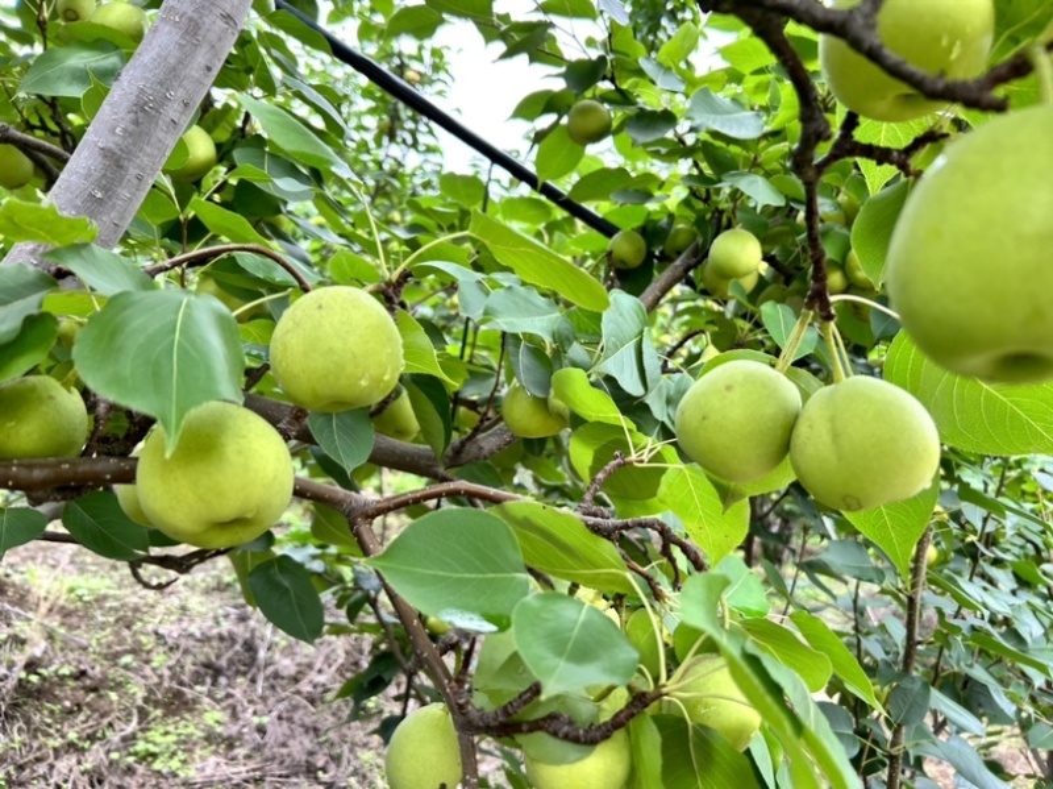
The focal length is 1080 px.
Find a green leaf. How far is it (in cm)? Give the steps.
Position in the image: (162, 354)
Endpoints: (74, 345), (244, 361)
Apparent size = sqrt((244 - 74)**2 + (361 - 345)**2) = 171 px
True size ~ 6.2 cm
Depth = focal length * true size / apparent size = 1080 * 6.2 / 171 = 39.2 cm
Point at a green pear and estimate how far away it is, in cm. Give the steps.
Position in the image: (864, 444)
Endpoints: (790, 445), (939, 444)
Apparent size = sqrt((939 - 790)**2 + (445 - 444)**2) = 149 px
True size ~ 5.8 cm
Depth = focal length * true size / apparent size = 1080 * 5.8 / 149 = 42.0 cm
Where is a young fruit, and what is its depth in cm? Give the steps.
Position in the image: (216, 477)
Endpoints: (140, 501), (290, 456)
Apparent size = sqrt((290 - 140)**2 + (501 - 456)**2) = 157 px
True size ~ 6.6 cm
Depth = focal length * true size / apparent size = 1080 * 6.6 / 157 = 45.4 cm
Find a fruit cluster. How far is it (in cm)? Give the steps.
Position in the image: (812, 434)
Endpoints: (678, 410), (939, 457)
Apparent size = sqrt((939 - 678)**2 + (457 - 410)**2) = 265 px
True size ~ 10.6 cm
Depth = focal length * true size / apparent size = 1080 * 10.6 / 265 = 43.2 cm
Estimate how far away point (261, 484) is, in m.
0.461
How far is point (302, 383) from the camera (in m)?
0.474
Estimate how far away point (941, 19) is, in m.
0.347
